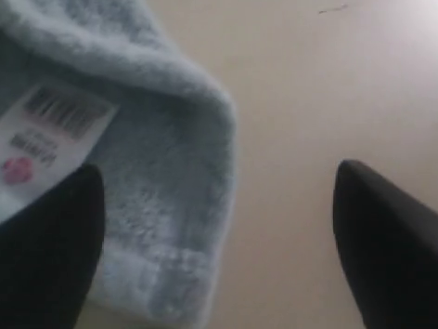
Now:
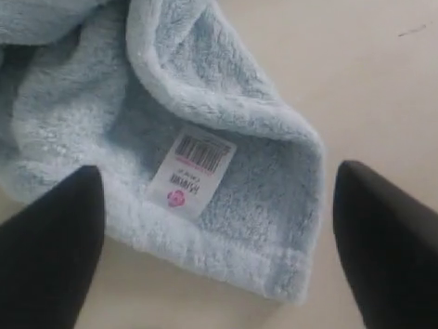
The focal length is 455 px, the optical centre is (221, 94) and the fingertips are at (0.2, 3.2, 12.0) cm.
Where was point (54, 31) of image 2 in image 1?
out of view
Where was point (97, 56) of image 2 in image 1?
out of view
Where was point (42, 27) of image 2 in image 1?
out of view
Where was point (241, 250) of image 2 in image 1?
[118, 251]
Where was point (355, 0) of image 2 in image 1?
out of view
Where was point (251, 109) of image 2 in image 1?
[139, 52]
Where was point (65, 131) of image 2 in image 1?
out of view
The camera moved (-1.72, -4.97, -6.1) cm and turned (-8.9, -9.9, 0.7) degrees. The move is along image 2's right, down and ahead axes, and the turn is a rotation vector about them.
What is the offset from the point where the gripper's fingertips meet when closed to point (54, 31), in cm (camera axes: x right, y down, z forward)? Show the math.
Same point in image 1: out of view, so can't triangulate
Depth by eye ≈ 20.4 cm
Right of the camera = (x - centre x) * depth / focal length = (54 - 221) * 20.4 / 455 = -7.5 cm
Down from the camera = (y - centre y) * depth / focal length = (31 - 94) * 20.4 / 455 = -2.8 cm
Offset = (right, down, depth) - fingertips = (-7.5, -2.8, 20.4) - (0.2, 3.2, 12.0) = (-7.7, -6.0, 8.4) cm
Would closing now pinch that exact spot? no
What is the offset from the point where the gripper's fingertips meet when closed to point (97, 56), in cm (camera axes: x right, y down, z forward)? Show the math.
Same point in image 1: out of view, so can't triangulate
Depth by eye ≈ 21.1 cm
Right of the camera = (x - centre x) * depth / focal length = (97 - 221) * 21.1 / 455 = -5.8 cm
Down from the camera = (y - centre y) * depth / focal length = (56 - 94) * 21.1 / 455 = -1.8 cm
Offset = (right, down, depth) - fingertips = (-5.8, -1.8, 21.1) - (0.2, 3.2, 12.0) = (-6.0, -5.0, 9.1) cm
Would closing now pinch that exact spot? no
